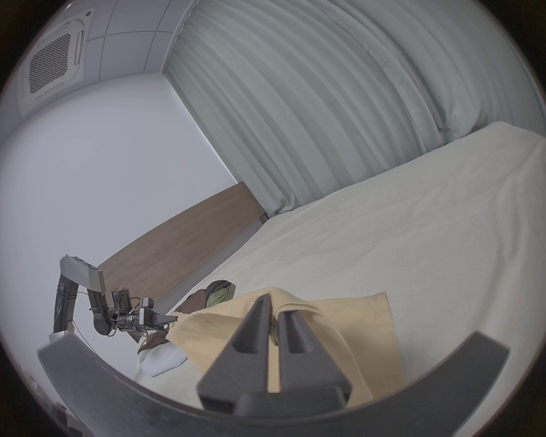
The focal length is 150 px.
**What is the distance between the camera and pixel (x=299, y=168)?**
That's 111.3 cm.

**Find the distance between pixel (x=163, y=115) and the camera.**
The camera is 112.0 cm from pixel (x=163, y=115).

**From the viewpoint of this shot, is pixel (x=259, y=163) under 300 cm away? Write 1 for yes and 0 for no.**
1

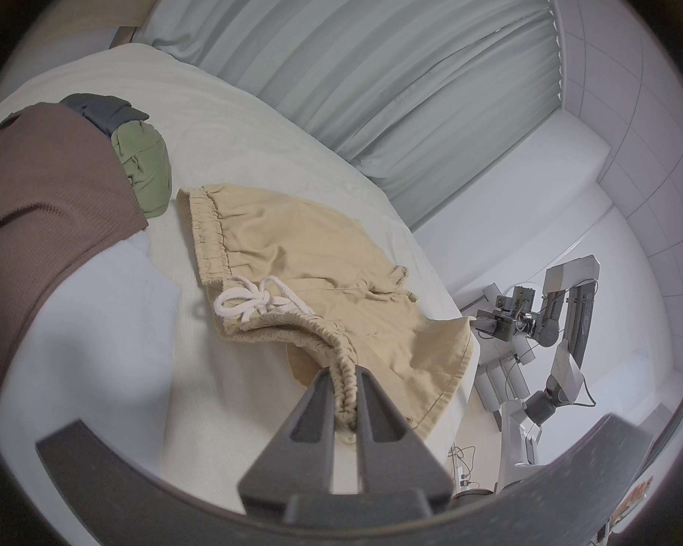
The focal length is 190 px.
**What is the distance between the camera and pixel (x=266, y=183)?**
That's 32.7 cm.

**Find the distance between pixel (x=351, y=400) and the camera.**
The camera is 6.8 cm from pixel (x=351, y=400).

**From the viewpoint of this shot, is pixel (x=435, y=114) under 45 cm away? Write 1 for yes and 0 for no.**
0

